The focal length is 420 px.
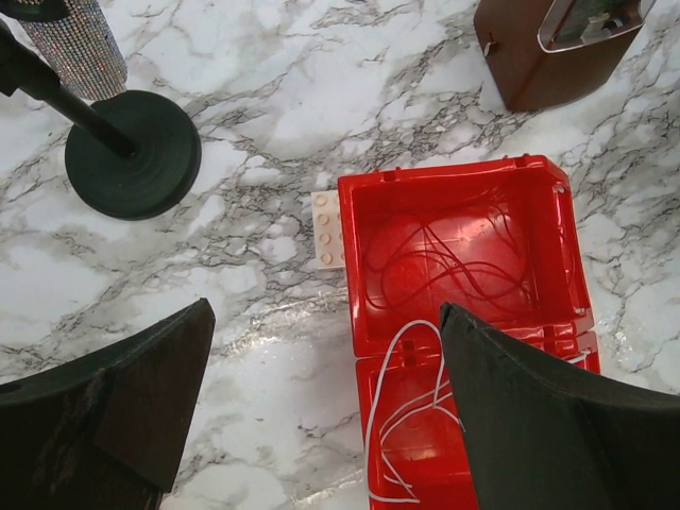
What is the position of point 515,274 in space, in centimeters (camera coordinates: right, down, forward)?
(14.3, 1.2, 34.2)

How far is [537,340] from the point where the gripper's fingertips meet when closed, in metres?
0.173

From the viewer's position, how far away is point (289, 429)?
0.334 m

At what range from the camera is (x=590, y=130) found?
361 millimetres

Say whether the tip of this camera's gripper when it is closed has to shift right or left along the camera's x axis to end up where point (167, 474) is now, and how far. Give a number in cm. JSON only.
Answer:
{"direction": "left", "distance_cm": 4.1}

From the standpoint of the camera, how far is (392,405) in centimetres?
33.1

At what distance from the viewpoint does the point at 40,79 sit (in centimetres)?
23.9

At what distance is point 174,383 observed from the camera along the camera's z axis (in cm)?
11.7

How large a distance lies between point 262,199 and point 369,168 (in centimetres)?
9.6

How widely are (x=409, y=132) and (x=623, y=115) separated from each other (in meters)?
0.189

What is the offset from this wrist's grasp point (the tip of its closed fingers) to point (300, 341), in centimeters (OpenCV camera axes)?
(-2.9, 4.8, 19.4)

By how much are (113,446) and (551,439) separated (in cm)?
8.6

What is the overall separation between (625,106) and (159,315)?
442 mm

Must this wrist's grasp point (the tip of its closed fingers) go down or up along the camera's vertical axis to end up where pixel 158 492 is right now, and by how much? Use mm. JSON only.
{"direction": "down", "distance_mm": 42}

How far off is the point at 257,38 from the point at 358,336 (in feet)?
0.957

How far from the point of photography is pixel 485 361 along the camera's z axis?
4.09 inches

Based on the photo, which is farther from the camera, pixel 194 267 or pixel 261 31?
pixel 261 31

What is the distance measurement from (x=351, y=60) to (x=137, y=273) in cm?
26.7

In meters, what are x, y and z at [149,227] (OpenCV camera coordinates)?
(-0.168, -0.028, 0.359)

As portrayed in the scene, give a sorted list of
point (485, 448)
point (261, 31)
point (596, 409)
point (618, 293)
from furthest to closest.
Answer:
1. point (261, 31)
2. point (618, 293)
3. point (485, 448)
4. point (596, 409)

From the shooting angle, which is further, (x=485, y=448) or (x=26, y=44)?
(x=26, y=44)

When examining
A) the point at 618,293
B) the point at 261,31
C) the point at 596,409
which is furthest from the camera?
the point at 261,31

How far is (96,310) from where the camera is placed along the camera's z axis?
0.350 m

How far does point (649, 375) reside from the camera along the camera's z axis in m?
0.332

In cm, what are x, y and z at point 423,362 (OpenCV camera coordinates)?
(5.1, 6.5, 26.2)

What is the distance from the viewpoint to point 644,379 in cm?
33.2

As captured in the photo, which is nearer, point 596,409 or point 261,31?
point 596,409
